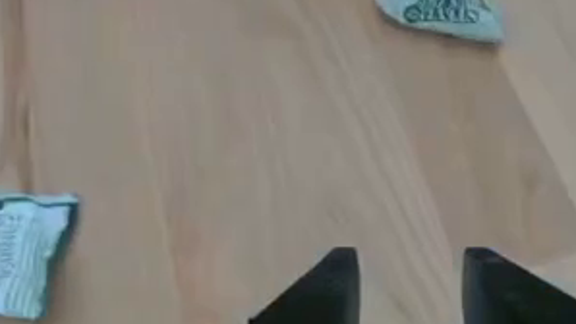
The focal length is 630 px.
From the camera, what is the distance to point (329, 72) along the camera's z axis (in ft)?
0.821

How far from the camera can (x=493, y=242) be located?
0.209 m

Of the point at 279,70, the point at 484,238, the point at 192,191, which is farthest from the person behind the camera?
the point at 279,70

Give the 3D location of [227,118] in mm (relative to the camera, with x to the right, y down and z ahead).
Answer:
(-23, -17, 245)

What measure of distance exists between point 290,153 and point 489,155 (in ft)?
0.242

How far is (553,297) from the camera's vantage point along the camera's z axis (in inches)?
3.14

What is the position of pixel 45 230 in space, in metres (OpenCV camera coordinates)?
(-0.084, 0.024, 0.226)

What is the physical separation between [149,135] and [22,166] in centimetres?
4.8

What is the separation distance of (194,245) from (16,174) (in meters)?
0.076

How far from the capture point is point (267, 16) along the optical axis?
0.877ft

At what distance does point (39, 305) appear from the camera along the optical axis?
0.211 m

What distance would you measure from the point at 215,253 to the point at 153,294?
24mm

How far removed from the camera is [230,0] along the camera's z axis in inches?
10.77

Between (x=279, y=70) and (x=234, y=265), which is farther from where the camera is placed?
(x=279, y=70)

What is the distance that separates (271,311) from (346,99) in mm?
172

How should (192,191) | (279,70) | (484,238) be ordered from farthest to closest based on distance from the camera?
(279,70)
(192,191)
(484,238)

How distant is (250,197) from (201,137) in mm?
32

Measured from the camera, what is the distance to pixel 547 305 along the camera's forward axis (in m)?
0.077

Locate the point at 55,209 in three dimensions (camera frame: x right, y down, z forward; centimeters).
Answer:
(-8.2, 1.7, 23.1)

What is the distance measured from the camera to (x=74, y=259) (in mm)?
223

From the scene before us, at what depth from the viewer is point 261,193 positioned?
8.96 inches

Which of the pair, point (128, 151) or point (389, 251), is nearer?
point (389, 251)

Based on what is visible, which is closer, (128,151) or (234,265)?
(234,265)
